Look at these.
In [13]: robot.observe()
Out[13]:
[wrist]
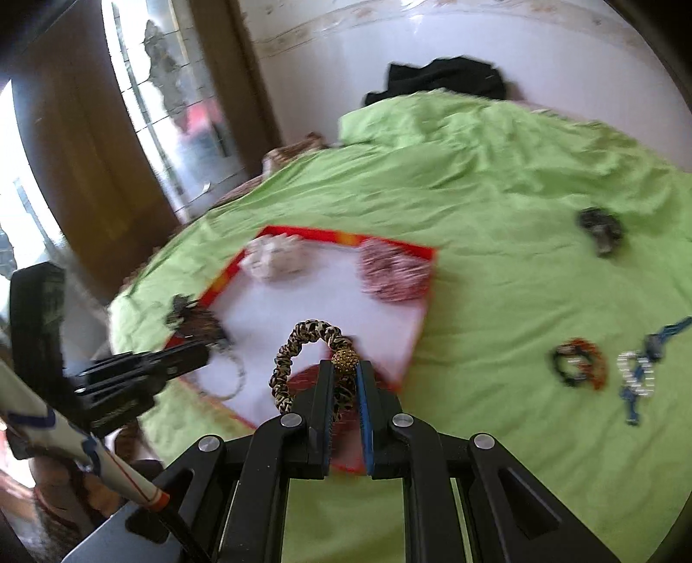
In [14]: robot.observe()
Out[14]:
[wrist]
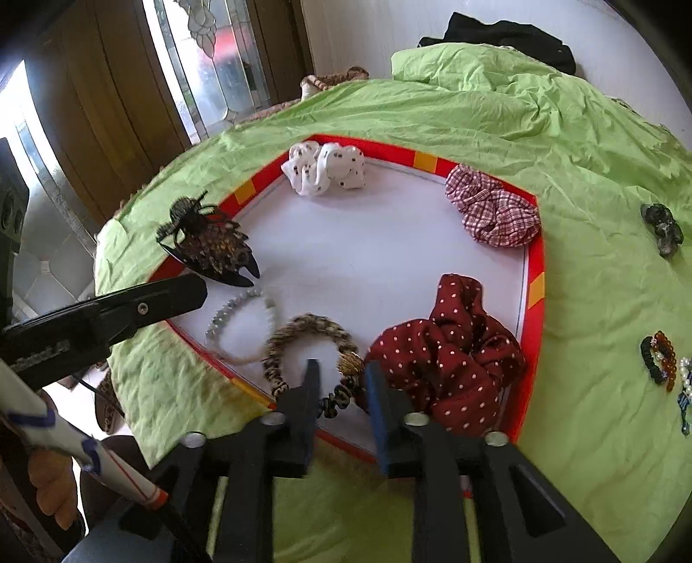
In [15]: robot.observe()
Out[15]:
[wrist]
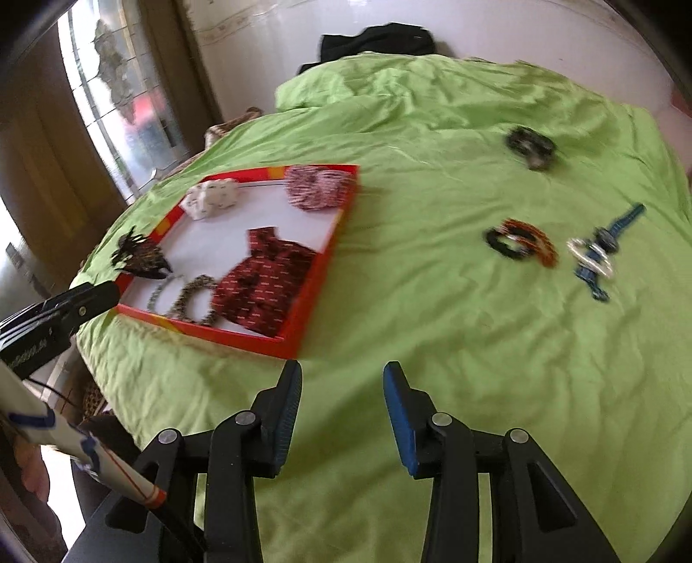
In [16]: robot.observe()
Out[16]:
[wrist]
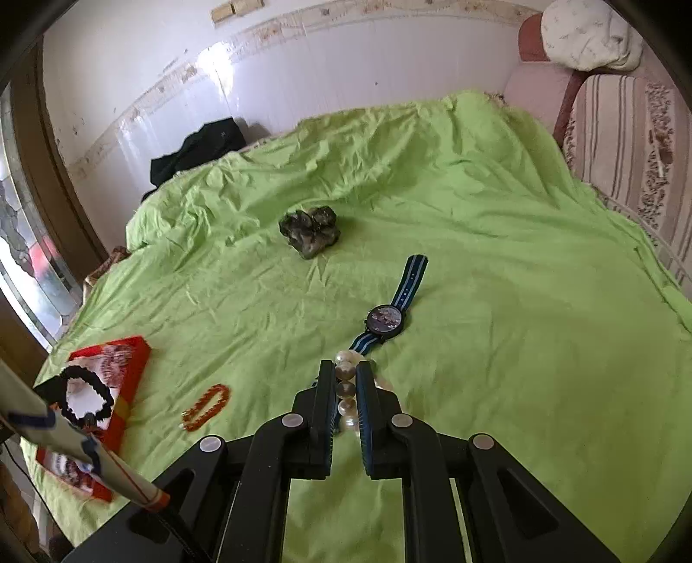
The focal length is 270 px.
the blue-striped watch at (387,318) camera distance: 28.2 cm.
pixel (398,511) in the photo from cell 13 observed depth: 14.8 cm.
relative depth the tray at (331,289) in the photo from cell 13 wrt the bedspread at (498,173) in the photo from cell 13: -9.6 cm.
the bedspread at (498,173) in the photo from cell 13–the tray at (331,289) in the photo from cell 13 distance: 41.1 cm.
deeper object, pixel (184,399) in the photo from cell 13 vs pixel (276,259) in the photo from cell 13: Pixel (276,259) in the photo from cell 13.
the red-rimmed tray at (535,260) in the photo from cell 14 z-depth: 16.5 cm.
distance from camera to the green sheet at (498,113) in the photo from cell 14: 31.8 cm.
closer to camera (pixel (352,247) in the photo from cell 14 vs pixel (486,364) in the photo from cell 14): Pixel (486,364) in the photo from cell 14.
